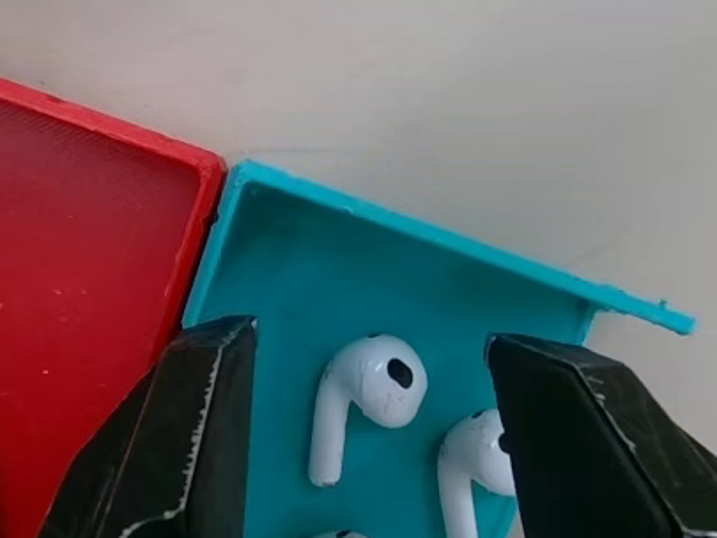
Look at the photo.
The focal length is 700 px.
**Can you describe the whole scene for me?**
Two black gripper fingers reach over a teal tray holding white earbuds, one of them only just visible at the bottom edge. A red tray sits right beside it on the left, and both rest on a plain, pale surface.

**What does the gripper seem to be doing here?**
It seems to be picking up or placing white earbuds in a teal tray.

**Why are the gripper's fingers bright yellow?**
They aren't yellow; the gripper's fingers are black, with some worn, pale edges.

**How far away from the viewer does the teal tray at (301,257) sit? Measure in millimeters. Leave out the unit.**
119

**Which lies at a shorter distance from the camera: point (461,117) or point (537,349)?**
point (537,349)

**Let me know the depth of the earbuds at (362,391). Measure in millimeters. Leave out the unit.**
116

